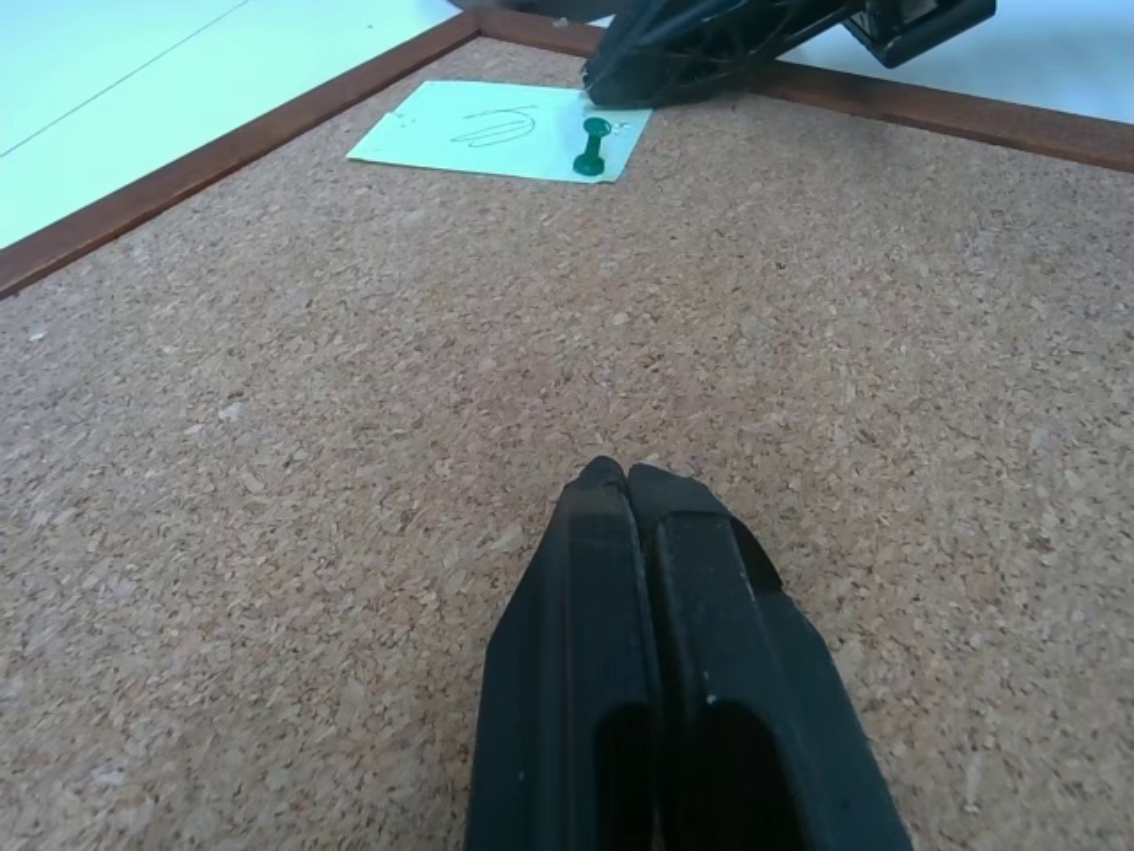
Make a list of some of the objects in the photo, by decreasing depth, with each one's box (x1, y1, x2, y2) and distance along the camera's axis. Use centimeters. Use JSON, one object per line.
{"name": "light green paper", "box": [347, 82, 652, 183], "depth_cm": 19.7}
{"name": "green push pin", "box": [572, 117, 611, 177], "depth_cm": 17.8}
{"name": "cork board", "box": [0, 39, 1134, 849], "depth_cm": 12.2}

